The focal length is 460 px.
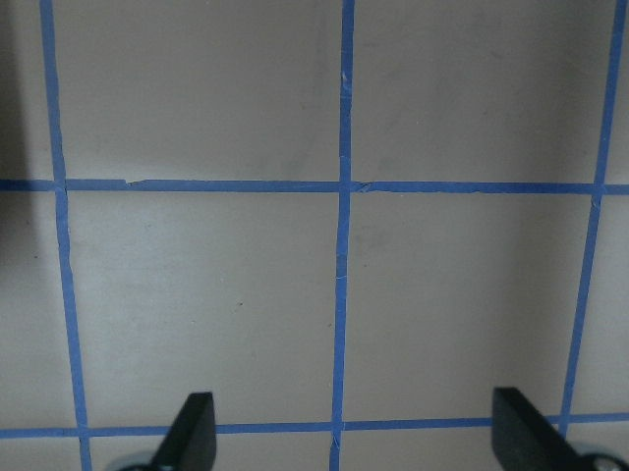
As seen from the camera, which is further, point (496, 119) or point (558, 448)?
point (496, 119)

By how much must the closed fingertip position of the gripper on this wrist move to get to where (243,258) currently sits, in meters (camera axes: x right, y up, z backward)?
(-0.081, 0.036, -0.271)

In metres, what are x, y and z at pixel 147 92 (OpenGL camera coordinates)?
(-0.146, 0.124, -0.396)

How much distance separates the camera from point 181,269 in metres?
0.429

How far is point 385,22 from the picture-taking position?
1.303 ft

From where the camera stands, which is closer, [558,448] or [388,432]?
[558,448]

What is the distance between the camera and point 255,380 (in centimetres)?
45.7

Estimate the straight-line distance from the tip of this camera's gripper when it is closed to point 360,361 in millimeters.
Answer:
310

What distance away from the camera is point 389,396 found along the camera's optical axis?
1.544ft

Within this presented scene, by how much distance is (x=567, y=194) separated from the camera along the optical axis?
438mm

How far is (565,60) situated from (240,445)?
48.7cm

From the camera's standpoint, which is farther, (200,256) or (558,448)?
(200,256)

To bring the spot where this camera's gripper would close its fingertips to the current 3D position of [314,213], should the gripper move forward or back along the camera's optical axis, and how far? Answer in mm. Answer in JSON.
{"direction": "forward", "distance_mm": 267}

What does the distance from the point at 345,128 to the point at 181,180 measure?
0.510 ft

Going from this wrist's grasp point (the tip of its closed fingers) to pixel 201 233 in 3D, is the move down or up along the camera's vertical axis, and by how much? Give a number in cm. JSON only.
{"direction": "up", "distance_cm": 6.0}

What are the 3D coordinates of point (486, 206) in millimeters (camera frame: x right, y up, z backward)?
(162, 28, -436)

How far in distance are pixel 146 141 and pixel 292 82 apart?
0.455 ft

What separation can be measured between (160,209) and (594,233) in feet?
1.365

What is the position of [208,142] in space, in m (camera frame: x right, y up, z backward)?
(-0.096, 0.083, -0.408)

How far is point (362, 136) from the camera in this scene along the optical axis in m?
0.416

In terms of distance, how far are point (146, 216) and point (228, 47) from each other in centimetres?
16.6

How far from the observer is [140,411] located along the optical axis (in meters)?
0.456

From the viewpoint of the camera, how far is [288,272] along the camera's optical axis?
17.20 inches

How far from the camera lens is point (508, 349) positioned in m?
0.467
